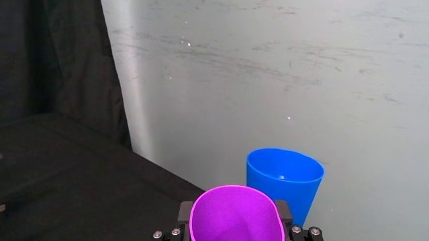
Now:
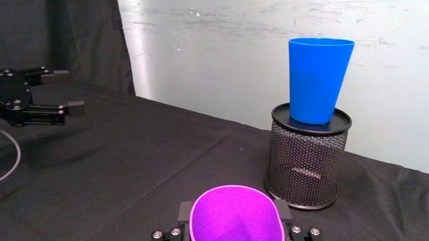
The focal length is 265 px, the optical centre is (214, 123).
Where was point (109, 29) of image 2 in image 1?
[97, 55]
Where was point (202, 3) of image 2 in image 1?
[193, 33]
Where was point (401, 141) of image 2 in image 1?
[406, 208]
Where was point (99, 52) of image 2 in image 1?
[87, 79]
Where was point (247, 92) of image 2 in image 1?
[239, 131]
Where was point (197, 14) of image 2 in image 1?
[188, 44]
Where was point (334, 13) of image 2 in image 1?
[334, 59]
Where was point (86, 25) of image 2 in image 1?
[72, 52]
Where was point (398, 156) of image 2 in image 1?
[402, 223]
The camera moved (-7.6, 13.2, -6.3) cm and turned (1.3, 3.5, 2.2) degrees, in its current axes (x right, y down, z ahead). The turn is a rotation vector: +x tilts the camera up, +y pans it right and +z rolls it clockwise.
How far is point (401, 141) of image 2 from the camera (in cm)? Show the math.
In image 1: (406, 208)
Lens distortion: small
With the camera's turn undone = (406, 208) rotated by (-1.3, -3.5, -2.2) degrees = (387, 204)
Shift in y = 204 - 141 = 63 px
Pixels from centre = 204 - 123 = 81 px
Depth = (focal length * move down - pixels from centre * move ahead) / shift = (265 * 13.2 - 81 * (-6.3)) / 63 = (3498 - (-510.3)) / 63 = 4008.3 / 63 = 63.6 cm
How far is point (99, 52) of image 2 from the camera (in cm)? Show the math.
In image 1: (87, 79)
Lens distortion: small
With the camera's turn undone = (87, 79) rotated by (-1.3, -3.5, -2.2) degrees = (65, 89)
Shift in y = 89 - 52 = 37 px
Pixels from centre = 89 - 123 = -34 px
Depth = (focal length * move down - pixels from centre * move ahead) / shift = (265 * 13.2 - (-34) * (-6.3)) / 37 = (3498 - 214.2) / 37 = 3283.8 / 37 = 88.8 cm
